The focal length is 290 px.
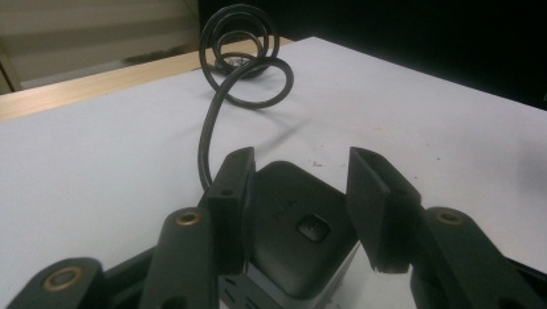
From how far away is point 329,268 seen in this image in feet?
0.358

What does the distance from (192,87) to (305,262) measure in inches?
10.82

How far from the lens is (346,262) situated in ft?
0.411

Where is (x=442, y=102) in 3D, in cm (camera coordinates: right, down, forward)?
(22.5, -6.9, 37.8)

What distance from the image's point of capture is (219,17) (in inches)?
12.00

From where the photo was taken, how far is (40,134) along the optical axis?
239 mm

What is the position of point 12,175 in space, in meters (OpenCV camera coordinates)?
(-0.183, 0.015, 0.201)

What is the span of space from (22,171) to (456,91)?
0.497m

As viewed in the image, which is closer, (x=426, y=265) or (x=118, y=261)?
(x=426, y=265)

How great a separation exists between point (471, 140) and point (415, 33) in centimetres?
43.4

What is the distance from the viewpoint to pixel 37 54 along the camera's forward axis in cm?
115.9

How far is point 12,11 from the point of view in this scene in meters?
1.042

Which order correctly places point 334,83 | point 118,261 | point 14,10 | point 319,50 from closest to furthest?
1. point 118,261
2. point 334,83
3. point 319,50
4. point 14,10

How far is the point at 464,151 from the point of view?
0.954ft

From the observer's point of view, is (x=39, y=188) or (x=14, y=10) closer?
(x=39, y=188)

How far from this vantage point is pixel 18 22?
1069 mm

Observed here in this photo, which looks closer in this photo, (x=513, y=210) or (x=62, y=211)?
(x=62, y=211)

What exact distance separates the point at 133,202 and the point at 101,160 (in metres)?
0.055

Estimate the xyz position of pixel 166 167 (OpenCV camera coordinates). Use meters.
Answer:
(-0.084, 0.010, 0.225)

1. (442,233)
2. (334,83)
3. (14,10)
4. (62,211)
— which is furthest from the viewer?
(14,10)

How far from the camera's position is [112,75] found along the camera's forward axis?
0.384 meters

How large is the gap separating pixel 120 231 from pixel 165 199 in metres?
0.034

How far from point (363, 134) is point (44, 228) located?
0.885ft
